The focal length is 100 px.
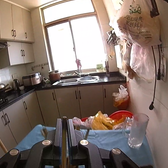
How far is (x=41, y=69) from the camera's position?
2.079 meters

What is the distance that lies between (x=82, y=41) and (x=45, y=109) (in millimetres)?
1453

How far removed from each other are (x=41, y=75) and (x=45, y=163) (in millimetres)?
2001

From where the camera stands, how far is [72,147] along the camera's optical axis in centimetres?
7.0

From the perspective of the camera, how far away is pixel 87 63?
2.038m

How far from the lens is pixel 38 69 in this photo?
208.7cm

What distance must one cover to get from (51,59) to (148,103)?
1.968 metres

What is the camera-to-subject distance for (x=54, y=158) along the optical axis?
2.26 inches

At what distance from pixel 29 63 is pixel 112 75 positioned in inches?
68.51

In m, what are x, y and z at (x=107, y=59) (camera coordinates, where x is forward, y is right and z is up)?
(1.790, 0.435, 0.435)

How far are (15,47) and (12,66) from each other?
35.0cm

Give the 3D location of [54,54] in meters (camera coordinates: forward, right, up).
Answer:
(2.094, -0.597, 0.644)

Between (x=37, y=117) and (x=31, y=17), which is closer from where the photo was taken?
(x=37, y=117)

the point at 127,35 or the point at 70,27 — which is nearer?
the point at 127,35

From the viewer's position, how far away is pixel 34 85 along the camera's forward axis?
170.9 cm

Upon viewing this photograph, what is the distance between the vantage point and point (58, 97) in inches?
61.99

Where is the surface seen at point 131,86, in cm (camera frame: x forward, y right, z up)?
(111.5, 55.3, -2.1)

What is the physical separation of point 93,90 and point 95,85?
0.251 feet

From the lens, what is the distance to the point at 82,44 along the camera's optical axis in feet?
6.425

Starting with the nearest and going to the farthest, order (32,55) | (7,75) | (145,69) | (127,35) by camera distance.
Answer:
(127,35), (145,69), (7,75), (32,55)

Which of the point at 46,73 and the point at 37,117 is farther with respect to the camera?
the point at 46,73

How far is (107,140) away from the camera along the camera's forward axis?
47.5 cm

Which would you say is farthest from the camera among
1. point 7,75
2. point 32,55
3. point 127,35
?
point 32,55
